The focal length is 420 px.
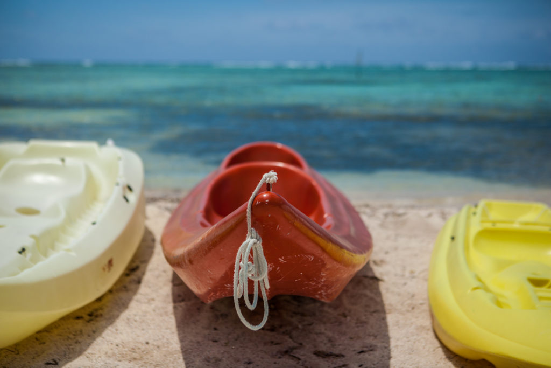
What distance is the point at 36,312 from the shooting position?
2246 millimetres

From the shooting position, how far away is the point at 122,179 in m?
3.51

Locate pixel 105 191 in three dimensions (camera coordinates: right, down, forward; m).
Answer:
(-1.53, 0.06, 3.80)

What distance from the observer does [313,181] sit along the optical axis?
10.4 ft

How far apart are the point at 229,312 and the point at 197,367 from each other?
51 centimetres

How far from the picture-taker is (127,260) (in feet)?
10.4

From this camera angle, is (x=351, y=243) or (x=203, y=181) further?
(x=203, y=181)

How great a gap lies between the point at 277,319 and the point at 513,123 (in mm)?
11355

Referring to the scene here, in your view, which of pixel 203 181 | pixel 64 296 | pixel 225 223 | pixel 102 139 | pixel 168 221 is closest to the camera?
pixel 225 223

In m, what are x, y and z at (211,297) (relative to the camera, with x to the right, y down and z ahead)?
(-0.36, 0.64, 2.39)

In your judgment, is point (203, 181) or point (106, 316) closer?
point (106, 316)

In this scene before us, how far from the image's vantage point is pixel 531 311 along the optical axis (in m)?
2.17

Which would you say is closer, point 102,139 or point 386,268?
point 386,268

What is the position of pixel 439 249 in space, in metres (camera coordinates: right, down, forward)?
(1.21, 0.49, 3.13)

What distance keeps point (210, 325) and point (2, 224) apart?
4.98 ft

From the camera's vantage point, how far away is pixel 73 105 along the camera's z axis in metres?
14.3

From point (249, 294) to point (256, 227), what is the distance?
0.78 meters

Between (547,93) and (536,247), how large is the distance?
20.7 metres

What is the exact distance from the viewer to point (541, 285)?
8.37ft

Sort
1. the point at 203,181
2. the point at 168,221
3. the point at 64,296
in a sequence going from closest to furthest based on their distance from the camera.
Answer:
1. the point at 64,296
2. the point at 168,221
3. the point at 203,181

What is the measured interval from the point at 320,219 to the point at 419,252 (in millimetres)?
1254

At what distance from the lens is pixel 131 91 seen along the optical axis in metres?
19.8

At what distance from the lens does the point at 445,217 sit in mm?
4426
